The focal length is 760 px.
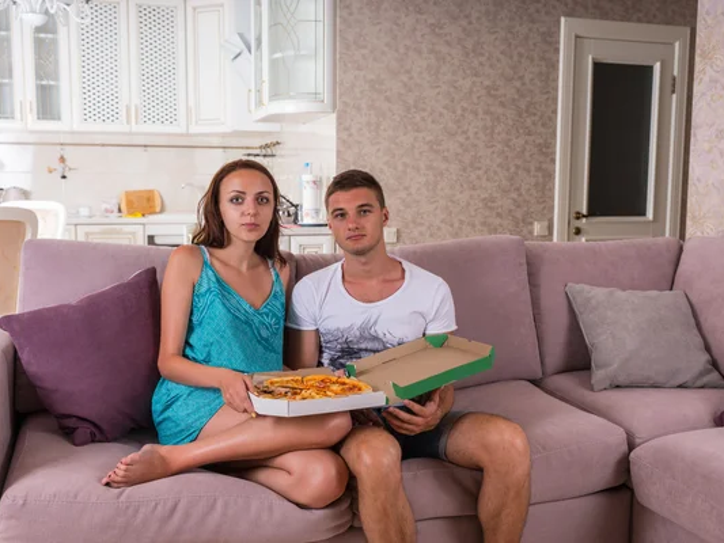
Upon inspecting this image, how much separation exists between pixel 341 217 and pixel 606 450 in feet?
3.04

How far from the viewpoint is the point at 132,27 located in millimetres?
5324

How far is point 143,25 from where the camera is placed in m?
5.35

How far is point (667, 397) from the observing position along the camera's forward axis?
229cm

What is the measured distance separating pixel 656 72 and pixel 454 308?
3.28 m

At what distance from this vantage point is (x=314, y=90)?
4.20 m

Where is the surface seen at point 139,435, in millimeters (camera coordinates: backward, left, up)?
(-2011, 589, -433)

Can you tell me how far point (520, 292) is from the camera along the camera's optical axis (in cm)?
255

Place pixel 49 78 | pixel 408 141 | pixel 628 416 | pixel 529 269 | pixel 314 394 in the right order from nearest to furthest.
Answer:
1. pixel 314 394
2. pixel 628 416
3. pixel 529 269
4. pixel 408 141
5. pixel 49 78

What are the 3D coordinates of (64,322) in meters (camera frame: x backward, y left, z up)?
(-1.91, 0.75, -0.13)

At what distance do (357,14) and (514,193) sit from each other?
1.38 meters

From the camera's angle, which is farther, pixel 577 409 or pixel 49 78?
pixel 49 78

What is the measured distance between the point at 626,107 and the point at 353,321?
3432mm

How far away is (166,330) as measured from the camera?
1911 mm

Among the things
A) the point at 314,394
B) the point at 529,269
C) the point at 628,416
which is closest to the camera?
the point at 314,394

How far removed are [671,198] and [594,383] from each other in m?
2.88

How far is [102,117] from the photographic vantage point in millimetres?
5364

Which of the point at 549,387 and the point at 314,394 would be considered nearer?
the point at 314,394

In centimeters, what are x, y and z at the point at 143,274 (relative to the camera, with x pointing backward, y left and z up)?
(-207, 59, -1)

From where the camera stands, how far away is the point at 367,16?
13.7 ft

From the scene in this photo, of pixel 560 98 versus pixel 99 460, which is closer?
pixel 99 460

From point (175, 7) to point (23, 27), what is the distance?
103 cm

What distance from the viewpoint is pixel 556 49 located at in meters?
4.56
